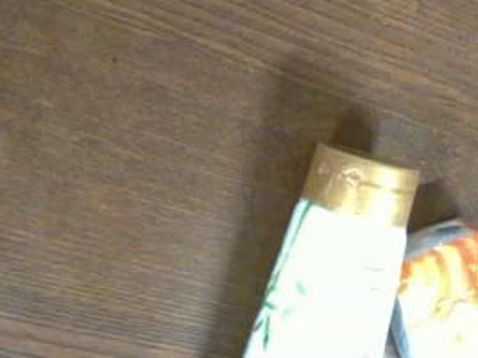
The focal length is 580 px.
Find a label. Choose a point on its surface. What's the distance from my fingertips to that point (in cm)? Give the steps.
Where the fingertips would meet: at (252, 299), depth ≈ 9.5 cm
Label: at (314, 355), depth ≈ 24.3 cm
Forward = object depth − fingertip depth = 24.3 − 9.5 = 14.8 cm
Right of the fingertips ≈ 2.4 cm
Down from the fingertips ≈ 7.6 cm
Total distance = √(forward² + right² + down²) = √(14.8² + 2.4² + 7.6²) = 16.8 cm
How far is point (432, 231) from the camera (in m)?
0.286
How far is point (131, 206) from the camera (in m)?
0.271
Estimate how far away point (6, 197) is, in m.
0.261
